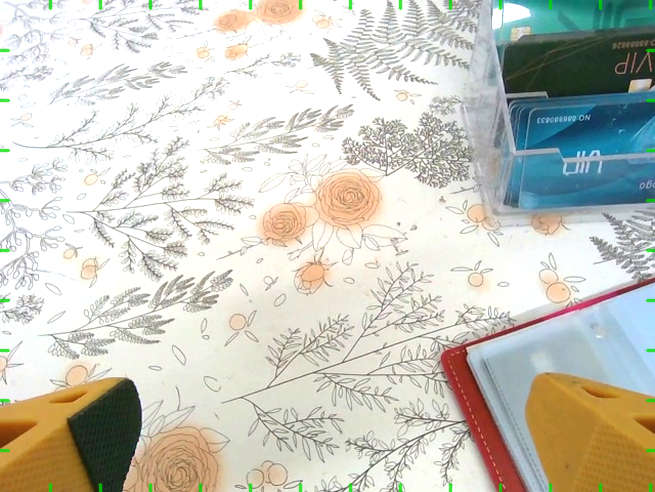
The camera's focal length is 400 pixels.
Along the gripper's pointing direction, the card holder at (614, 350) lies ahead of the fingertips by 8 cm.
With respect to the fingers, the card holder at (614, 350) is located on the right.
